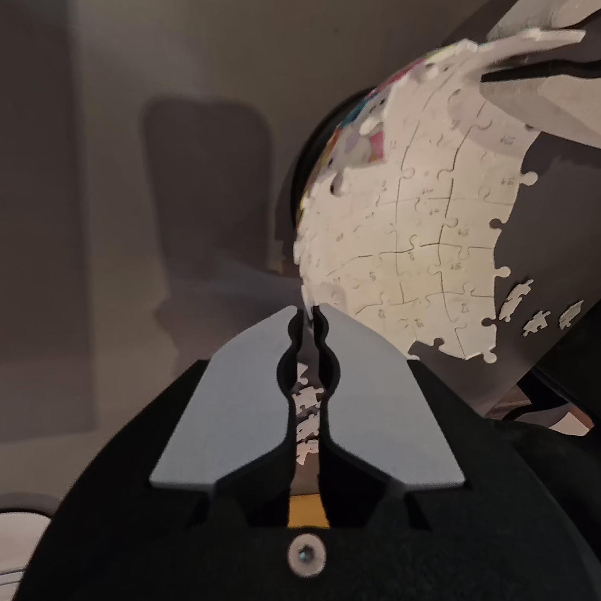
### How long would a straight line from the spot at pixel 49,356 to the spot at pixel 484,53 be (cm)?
It's about 21 centimetres.

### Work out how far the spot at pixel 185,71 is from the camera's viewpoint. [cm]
I'd estimate 12 centimetres.

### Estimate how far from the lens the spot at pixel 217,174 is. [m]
About 0.14 metres from the camera.

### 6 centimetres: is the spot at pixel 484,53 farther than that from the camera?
yes

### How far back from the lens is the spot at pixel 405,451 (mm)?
Roughly 65 millimetres from the viewpoint.

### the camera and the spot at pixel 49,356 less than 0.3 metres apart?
yes

